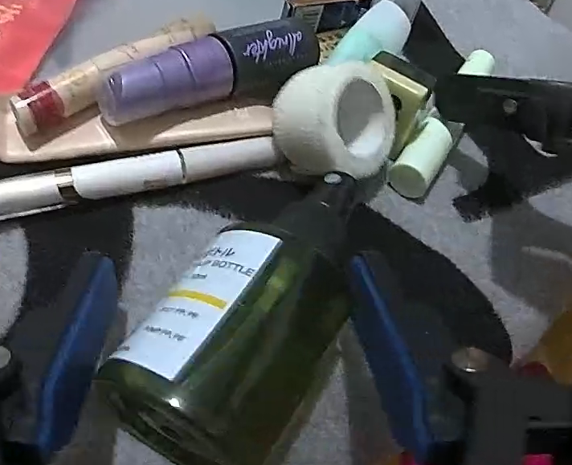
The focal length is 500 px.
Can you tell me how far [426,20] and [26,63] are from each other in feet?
0.704

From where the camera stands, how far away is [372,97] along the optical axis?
15.6 cm

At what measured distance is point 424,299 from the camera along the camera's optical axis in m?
0.156

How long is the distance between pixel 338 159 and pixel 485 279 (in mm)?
69

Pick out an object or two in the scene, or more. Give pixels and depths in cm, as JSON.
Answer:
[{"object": "red envelope", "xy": [25, 13], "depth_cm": 14.0}, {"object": "white pen", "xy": [89, 185], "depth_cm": 14.5}, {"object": "green bottle", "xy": [234, 342], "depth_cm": 10.0}, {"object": "purple bottle", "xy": [210, 69], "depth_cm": 16.0}, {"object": "white tape roll", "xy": [338, 117], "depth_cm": 15.6}]

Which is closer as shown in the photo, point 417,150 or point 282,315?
point 282,315

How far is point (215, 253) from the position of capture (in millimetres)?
118

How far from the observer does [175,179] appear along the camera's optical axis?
0.517 feet

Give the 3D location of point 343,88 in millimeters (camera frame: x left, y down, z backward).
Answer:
(-19, -45, -151)

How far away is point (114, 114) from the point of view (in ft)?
0.485

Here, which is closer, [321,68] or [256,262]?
[256,262]

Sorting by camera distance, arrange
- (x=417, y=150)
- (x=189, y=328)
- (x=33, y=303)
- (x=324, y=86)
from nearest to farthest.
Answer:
1. (x=189, y=328)
2. (x=33, y=303)
3. (x=324, y=86)
4. (x=417, y=150)

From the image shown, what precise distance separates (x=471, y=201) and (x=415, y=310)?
10.1 centimetres

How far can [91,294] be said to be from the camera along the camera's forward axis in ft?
0.321

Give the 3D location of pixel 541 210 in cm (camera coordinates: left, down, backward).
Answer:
(-10.8, -0.5, -18.8)

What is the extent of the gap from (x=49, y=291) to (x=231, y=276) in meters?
0.062

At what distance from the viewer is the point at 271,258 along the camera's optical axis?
115 mm

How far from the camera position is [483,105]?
0.526 feet
